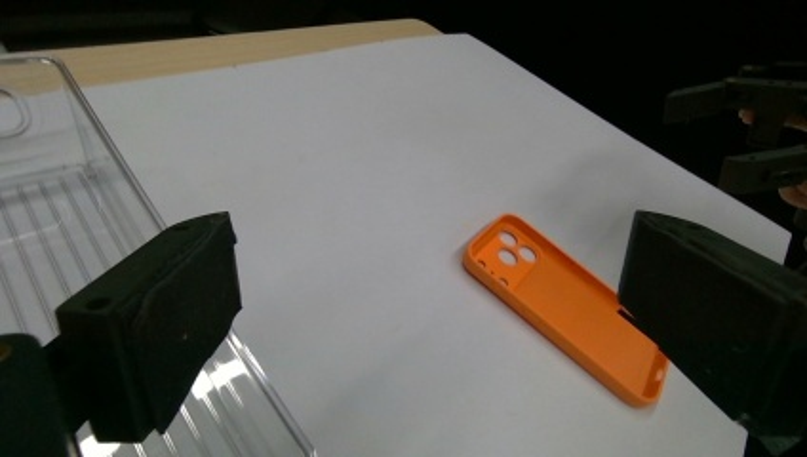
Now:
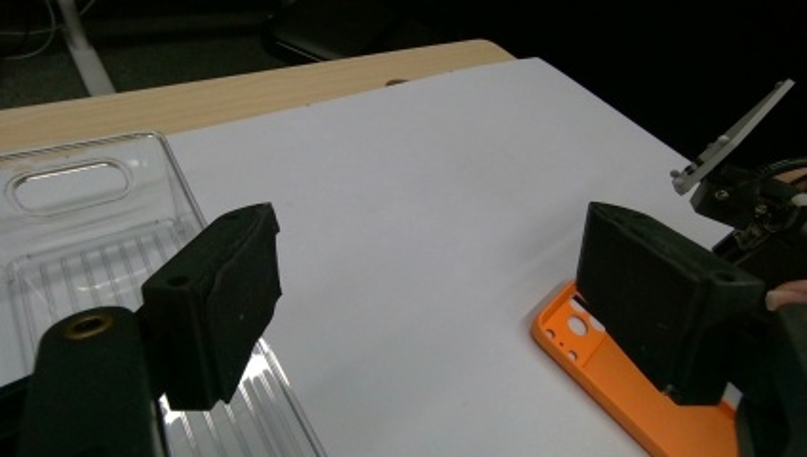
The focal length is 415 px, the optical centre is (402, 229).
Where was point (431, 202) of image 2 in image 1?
[362, 153]
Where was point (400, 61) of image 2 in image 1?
[332, 34]
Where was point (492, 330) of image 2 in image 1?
[424, 263]
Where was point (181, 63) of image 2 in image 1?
hidden
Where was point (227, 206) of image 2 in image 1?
[145, 155]
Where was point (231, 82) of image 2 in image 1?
[151, 47]
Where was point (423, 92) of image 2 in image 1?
[354, 58]
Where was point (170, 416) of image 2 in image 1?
hidden
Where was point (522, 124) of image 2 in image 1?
[452, 89]
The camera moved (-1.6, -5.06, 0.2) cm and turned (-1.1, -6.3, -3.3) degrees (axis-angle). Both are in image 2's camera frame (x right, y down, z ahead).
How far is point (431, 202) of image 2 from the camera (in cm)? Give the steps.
Same point in image 1: (362, 153)
Lens distortion: small
With the camera's turn undone = (362, 153) rotated by (1.1, 6.3, 3.3) degrees = (412, 144)
Disparity in y = 144 - 202 = -58 px
Pixels from centre = 144 - 229 = -85 px
Depth = (focal length × move down - pixels from centre × move ahead) / disparity = (415 × (-5.06) - (-85) × 0.2) / (-58) = (-2099.9 - (-17)) / (-58) = -2082.9 / (-58) = 35.9 cm
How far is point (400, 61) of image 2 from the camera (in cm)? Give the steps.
Same point in image 1: (332, 34)
Lens distortion: small
With the camera's turn undone = (332, 34) rotated by (1.1, 6.3, 3.3) degrees = (389, 24)
Disparity in y = 24 - 61 = -37 px
Pixels from centre = 24 - 229 = -205 px
Depth = (focal length × move down - pixels from centre × move ahead) / disparity = (415 × (-5.06) - (-205) × 0.2) / (-37) = (-2099.9 - (-41)) / (-37) = -2058.9 / (-37) = 55.6 cm
